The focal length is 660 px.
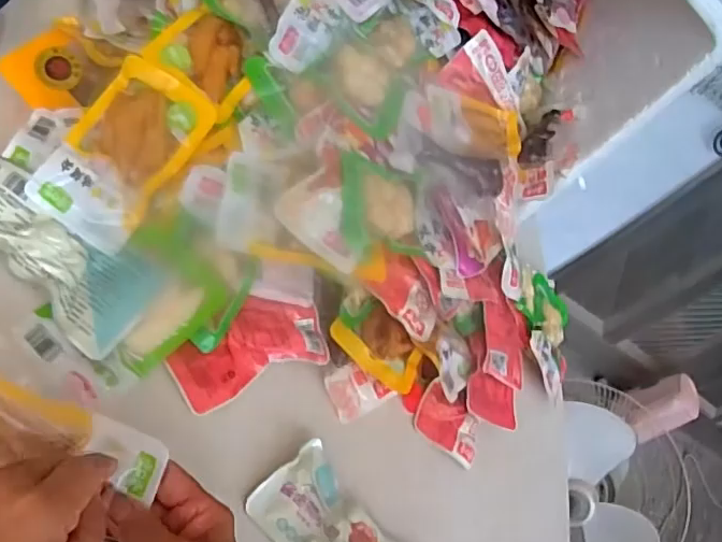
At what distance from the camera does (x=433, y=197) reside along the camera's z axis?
0.579 metres

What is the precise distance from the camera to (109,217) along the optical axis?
442 mm

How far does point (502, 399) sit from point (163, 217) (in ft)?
1.153

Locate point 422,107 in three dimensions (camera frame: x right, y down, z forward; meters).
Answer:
(0.061, -0.147, 0.587)

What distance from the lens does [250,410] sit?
1.533ft

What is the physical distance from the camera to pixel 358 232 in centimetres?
52.7

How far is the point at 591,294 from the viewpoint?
1.539 m

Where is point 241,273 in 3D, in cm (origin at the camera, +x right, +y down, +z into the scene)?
(-8.9, 0.2, 48.6)

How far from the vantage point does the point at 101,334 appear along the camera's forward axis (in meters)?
0.410

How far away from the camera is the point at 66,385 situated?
337mm

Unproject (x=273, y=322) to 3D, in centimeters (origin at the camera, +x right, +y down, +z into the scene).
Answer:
(-6.6, 3.9, 49.6)

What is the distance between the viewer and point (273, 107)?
1.740 feet

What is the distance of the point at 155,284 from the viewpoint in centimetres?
44.4
